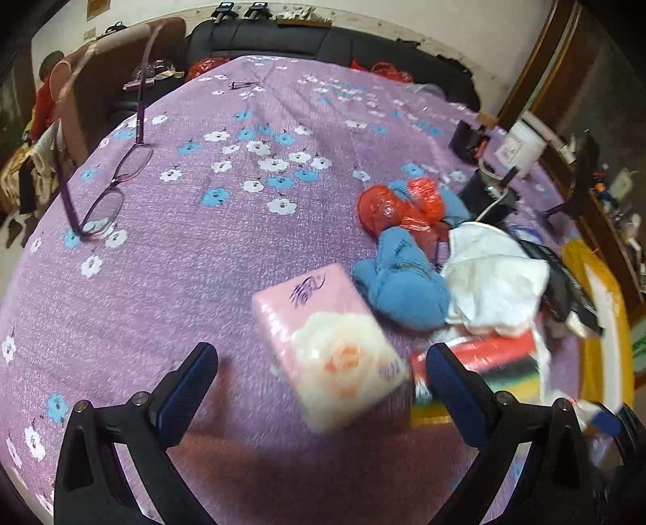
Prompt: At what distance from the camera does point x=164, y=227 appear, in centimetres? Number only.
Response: 15.3

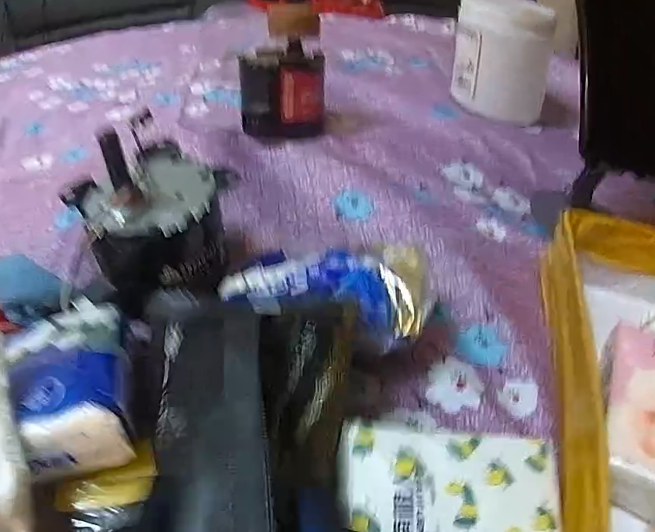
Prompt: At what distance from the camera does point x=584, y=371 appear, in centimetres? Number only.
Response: 15.3

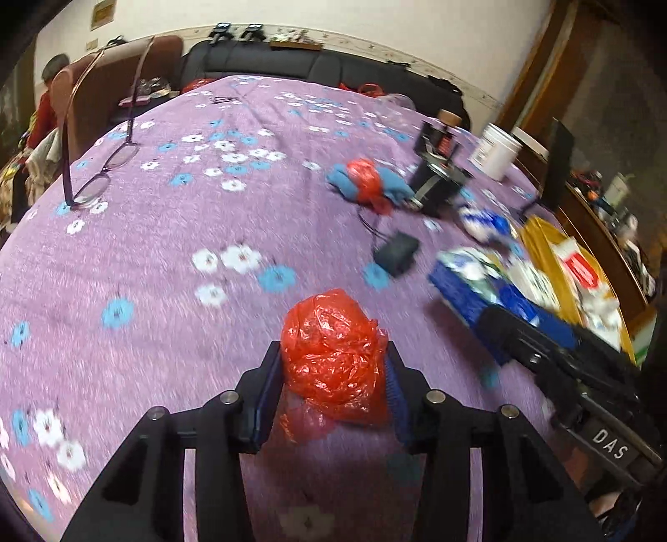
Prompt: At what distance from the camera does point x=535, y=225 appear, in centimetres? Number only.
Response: 28.3

